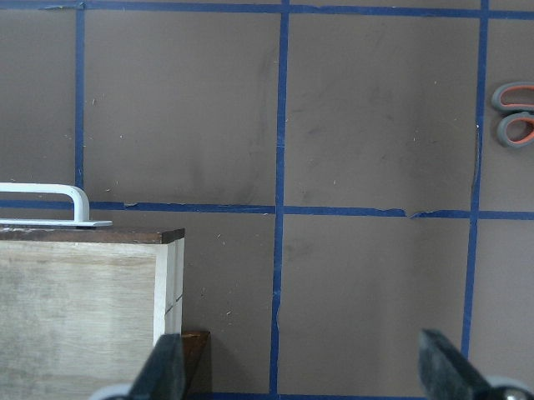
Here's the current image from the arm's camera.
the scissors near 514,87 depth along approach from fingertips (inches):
12.4
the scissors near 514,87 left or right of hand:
right
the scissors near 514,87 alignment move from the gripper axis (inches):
right 10.8, up 6.3
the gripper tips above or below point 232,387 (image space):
above
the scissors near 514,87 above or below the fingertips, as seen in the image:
above
